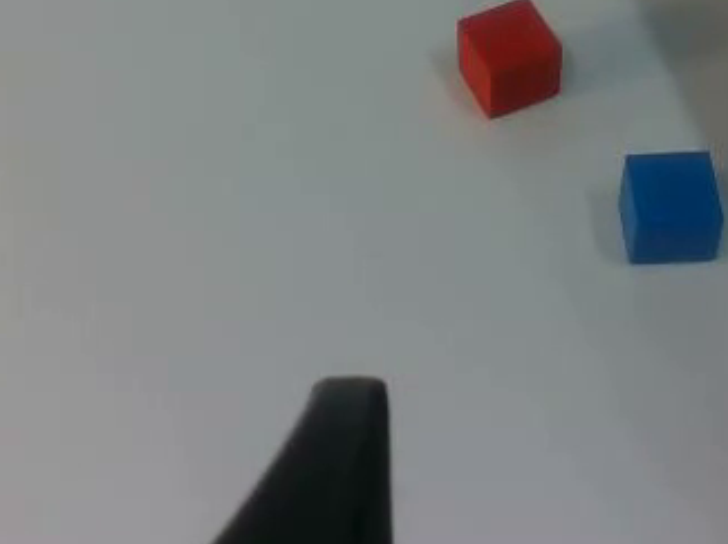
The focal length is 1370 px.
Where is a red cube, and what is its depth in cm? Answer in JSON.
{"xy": [509, 59], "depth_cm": 49.5}
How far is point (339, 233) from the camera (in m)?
0.48
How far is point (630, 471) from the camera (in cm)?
42.1
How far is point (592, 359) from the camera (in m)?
0.45
